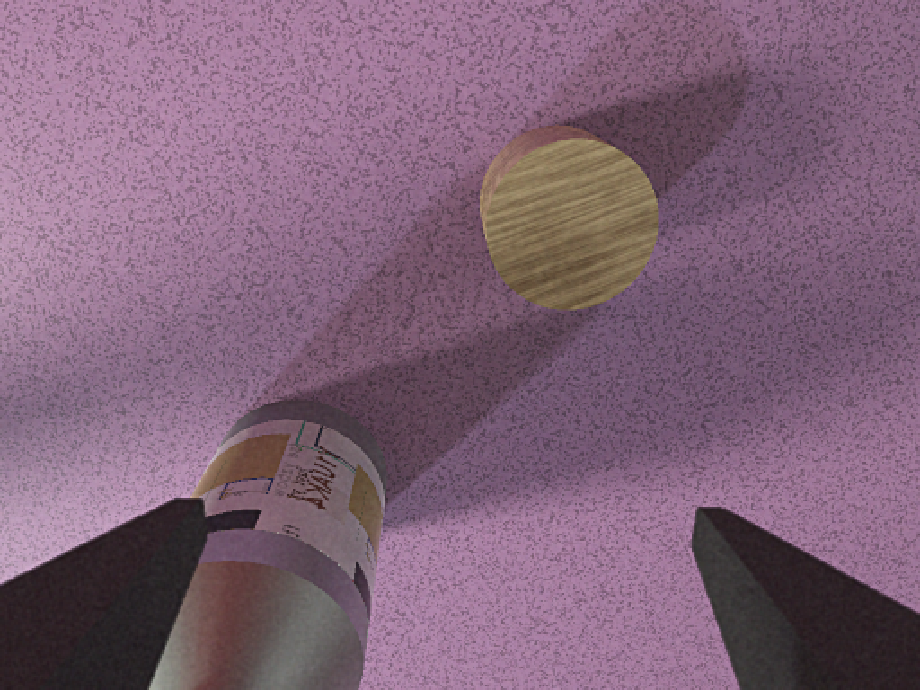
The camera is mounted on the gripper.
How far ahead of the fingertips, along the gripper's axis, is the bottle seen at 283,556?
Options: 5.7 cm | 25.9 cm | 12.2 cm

5.7 cm

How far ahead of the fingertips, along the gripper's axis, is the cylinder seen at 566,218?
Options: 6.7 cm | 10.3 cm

10.3 cm

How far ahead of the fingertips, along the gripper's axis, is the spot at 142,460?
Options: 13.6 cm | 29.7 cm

13.6 cm

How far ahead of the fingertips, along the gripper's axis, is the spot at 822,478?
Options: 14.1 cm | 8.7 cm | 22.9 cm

14.1 cm

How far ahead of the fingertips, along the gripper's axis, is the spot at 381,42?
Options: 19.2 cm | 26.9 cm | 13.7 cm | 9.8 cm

13.7 cm

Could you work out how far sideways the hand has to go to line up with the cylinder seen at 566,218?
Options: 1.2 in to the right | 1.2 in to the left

1.2 in to the right

